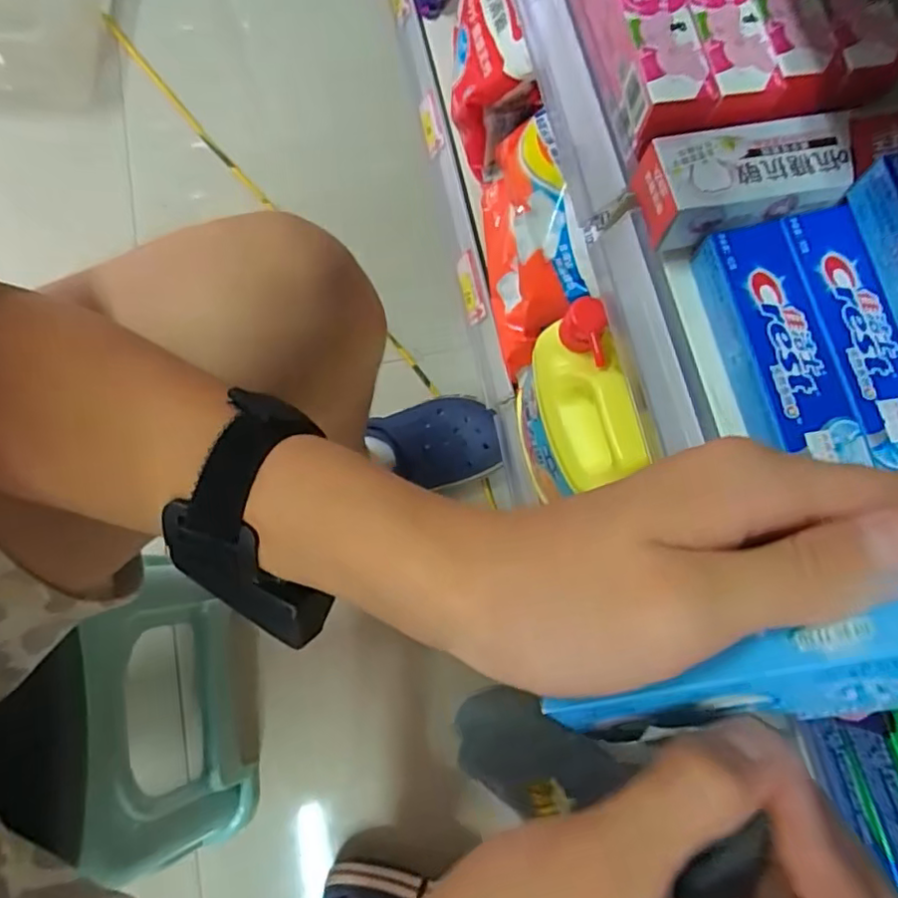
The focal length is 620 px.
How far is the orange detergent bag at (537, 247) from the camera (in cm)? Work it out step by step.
Opposite edges: (544, 112), (513, 384)
Real size ≈ 28.4 cm
Apparent size = √((544 − 513)² + (384 − 112)²) = 274 px
Depth = focal length × real size ÷ apparent size = 620 × 28.4 ÷ 274 = 64.3 cm
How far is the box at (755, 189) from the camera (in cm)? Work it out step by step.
Opposite edges: (636, 199), (854, 165)
Real size ≈ 12.2 cm
Apparent size = √((854 − 636)² + (199 − 165)²) = 221 px
Depth = focal length × real size ÷ apparent size = 620 × 12.2 ÷ 221 = 34.2 cm
